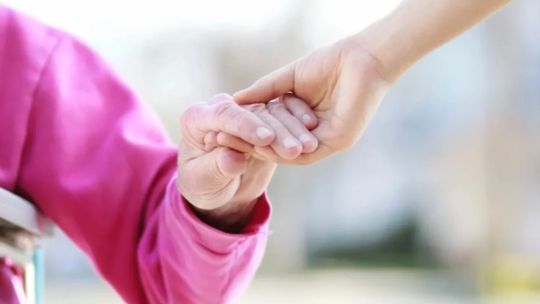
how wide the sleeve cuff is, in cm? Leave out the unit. 9.5
